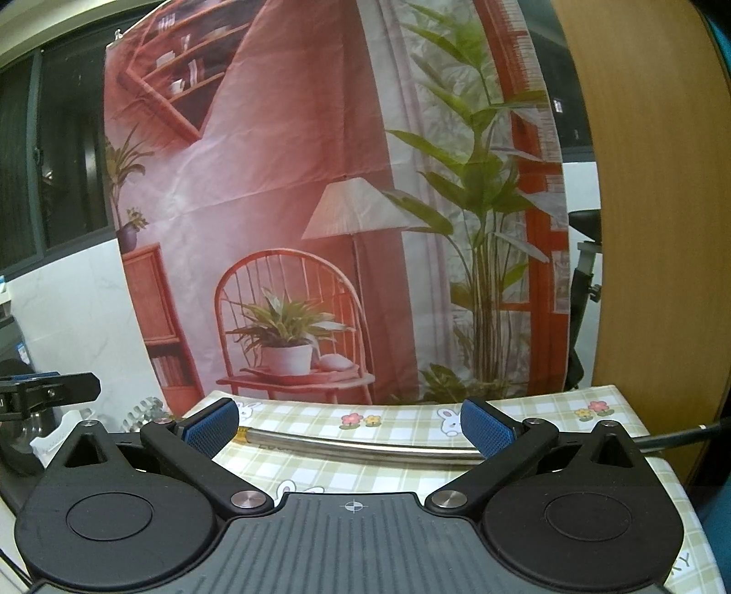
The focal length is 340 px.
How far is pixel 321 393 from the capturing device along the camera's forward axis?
90.2 cm

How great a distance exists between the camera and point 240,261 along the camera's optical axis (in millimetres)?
824

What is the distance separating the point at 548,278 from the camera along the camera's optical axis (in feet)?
2.262

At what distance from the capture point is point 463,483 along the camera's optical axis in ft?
0.202

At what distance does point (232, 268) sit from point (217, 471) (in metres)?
0.834

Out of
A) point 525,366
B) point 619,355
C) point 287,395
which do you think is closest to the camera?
point 619,355

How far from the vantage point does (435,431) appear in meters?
0.556

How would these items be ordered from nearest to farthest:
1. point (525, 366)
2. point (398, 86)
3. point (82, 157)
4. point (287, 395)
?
point (398, 86), point (525, 366), point (287, 395), point (82, 157)

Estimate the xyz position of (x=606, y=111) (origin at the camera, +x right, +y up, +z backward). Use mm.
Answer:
(458, 377, -400)

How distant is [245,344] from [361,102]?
68.2 centimetres

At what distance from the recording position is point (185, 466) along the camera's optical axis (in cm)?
6.5

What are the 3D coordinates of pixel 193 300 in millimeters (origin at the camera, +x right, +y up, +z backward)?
(-445, 52, -887)

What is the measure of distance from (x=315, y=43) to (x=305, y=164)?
319 mm

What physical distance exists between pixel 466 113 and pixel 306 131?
360 mm

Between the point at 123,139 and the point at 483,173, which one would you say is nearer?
the point at 483,173

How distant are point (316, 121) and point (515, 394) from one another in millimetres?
810

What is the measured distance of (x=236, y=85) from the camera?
673mm

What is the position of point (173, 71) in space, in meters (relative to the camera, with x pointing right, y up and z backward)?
(-0.506, 0.704, -0.676)

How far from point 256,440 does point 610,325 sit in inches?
27.74

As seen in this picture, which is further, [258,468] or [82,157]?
[82,157]

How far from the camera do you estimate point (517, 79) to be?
0.556 m

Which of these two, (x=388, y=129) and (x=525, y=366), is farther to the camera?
(x=525, y=366)

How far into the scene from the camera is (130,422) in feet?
2.388
